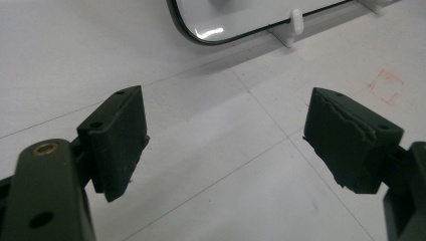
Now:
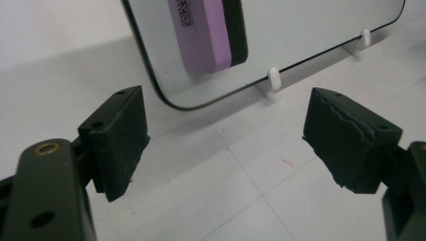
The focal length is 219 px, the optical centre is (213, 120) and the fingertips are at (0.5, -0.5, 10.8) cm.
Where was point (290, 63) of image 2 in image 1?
[313, 8]
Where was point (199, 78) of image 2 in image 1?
[221, 8]
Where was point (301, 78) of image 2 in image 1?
[321, 30]
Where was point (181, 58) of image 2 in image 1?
out of view
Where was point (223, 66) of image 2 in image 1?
out of view
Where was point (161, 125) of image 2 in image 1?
[176, 65]
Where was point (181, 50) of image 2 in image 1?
out of view
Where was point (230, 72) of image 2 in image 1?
[253, 7]
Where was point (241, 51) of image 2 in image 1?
out of view
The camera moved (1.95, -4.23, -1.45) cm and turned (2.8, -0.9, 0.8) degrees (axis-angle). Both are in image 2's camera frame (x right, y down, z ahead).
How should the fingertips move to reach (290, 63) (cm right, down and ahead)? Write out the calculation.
In image 1: (313, 8)
Lens distortion: small
Corrected for the turn = (313, 8) rotated by (-2.8, 0.9, -0.8) degrees = (313, 19)
Parallax in y = 19 - 63 = -44 px
Pixels from centre = 19 - 120 = -101 px
Depth = (focal length × move down - pixels from centre × move ahead) / parallax = (219 × (-4.23) - (-101) × (-1.45)) / (-44) = (-926.37 - 146.45) / (-44) = -1072.82 / (-44) = 24.4 cm
Right of the camera ≈ 8.7 cm
Down from the camera ≈ -6.4 cm
Offset = (right, down, depth) - fingertips = (8.7, -6.4, 24.4) - (0.5, -0.5, 10.8) = (8.2, -5.9, 13.6) cm
Is that point where the fingertips would close? no
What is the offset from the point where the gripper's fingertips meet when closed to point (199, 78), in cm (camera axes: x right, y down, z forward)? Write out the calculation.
In image 1: (221, 8)
Lens distortion: small
Corrected for the turn = (221, 8) rotated by (-2.8, 0.9, -0.8) degrees = (223, 21)
Parallax in y = 21 - 78 = -57 px
Pixels from centre = 21 - 120 = -99 px
Depth = (focal length × move down - pixels from centre × move ahead) / parallax = (219 × (-4.23) - (-99) × (-1.45)) / (-57) = (-926.37 - 143.55) / (-57) = -1069.92 / (-57) = 18.8 cm
Right of the camera = (x - centre x) × depth / focal length = (199 - 213) × 18.8 / 219 = -1.2 cm
Down from the camera = (y - centre y) × depth / focal length = (78 - 120) × 18.8 / 219 = -3.6 cm
Offset = (right, down, depth) - fingertips = (-1.2, -3.6, 18.8) - (0.5, -0.5, 10.8) = (-1.7, -3.1, 8.0) cm
Is that point where the fingertips would close? no
